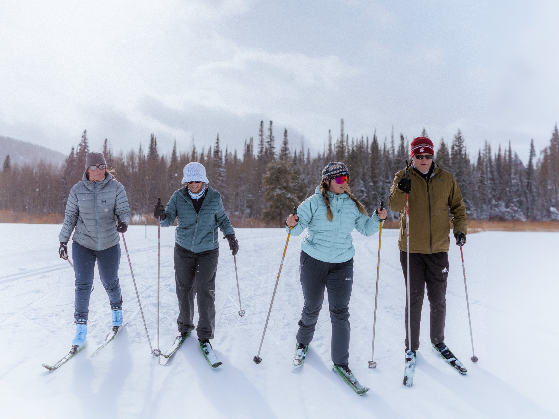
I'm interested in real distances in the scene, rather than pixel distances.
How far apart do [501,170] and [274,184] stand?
36.0m

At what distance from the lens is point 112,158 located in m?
47.2

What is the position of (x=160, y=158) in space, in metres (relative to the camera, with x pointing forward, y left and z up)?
(61.21, 23.76, 10.17)

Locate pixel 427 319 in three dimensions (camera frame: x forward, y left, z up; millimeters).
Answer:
(4406, -2121, -1580)

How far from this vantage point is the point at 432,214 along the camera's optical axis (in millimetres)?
3168

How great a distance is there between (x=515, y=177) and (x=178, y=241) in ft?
171

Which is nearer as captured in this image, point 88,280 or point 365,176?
point 88,280

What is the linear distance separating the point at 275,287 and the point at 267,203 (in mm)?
28887

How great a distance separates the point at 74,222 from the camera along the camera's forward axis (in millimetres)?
3572

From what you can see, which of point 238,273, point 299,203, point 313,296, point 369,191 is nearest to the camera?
point 313,296

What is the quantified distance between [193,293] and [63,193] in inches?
1796

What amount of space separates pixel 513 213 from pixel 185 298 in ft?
153

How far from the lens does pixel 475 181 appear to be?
50930 mm

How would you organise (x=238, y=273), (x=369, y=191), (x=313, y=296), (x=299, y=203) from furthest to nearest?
(x=369, y=191)
(x=299, y=203)
(x=238, y=273)
(x=313, y=296)

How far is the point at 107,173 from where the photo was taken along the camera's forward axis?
145 inches

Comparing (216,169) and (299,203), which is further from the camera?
(216,169)

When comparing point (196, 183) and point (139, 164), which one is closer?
point (196, 183)

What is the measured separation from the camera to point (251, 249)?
1133cm

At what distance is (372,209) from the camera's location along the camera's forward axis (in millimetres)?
44253

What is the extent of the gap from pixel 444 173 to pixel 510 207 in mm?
46367

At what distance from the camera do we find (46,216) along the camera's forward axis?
27999mm

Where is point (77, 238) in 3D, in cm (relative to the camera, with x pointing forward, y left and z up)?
(354, 232, -33)

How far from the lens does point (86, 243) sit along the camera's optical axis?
139 inches
